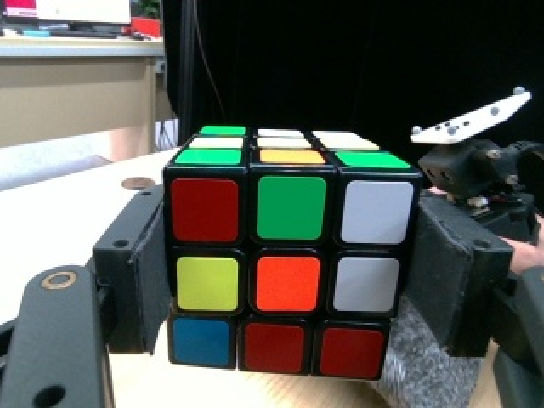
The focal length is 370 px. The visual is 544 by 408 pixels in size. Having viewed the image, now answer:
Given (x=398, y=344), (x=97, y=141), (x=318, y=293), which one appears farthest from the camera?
(x=97, y=141)

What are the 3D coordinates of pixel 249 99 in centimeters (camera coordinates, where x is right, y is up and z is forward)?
(-9.5, 42.1, 148.5)

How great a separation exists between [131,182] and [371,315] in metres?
0.47

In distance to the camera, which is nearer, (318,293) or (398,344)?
(318,293)

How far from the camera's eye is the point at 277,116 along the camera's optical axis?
1440 millimetres

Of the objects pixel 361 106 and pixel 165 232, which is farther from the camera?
pixel 361 106

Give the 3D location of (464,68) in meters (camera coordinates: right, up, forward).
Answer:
(0.500, 0.352, 0.996)

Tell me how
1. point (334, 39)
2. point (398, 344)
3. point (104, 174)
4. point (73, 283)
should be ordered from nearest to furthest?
point (73, 283)
point (398, 344)
point (104, 174)
point (334, 39)

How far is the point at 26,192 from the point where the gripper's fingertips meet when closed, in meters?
0.45

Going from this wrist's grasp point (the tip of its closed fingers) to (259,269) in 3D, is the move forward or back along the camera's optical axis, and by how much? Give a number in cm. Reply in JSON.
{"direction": "back", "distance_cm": 2.2}

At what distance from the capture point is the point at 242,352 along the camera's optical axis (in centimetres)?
9.7

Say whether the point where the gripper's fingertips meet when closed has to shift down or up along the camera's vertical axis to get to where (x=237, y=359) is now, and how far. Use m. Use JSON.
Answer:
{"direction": "down", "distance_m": 0.040}

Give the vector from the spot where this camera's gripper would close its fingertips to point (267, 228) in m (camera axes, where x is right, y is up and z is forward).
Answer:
(-0.002, -0.004, -0.026)

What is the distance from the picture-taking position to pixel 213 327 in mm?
95

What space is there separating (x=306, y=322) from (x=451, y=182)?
0.19m

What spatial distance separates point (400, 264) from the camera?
3.54 inches

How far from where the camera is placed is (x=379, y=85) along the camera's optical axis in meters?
1.18

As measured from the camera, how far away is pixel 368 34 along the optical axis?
1.16 metres

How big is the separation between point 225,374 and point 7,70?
1.52 m

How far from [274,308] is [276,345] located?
0.01m

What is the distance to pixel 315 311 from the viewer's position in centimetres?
9.5

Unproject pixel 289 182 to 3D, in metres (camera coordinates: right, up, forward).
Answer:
(0.004, 0.005, 0.083)

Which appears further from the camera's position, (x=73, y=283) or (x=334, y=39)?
(x=334, y=39)

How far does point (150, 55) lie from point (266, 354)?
1.89 meters

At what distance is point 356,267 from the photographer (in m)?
0.09

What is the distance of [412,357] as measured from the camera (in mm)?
210

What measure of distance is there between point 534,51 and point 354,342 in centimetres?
104.0
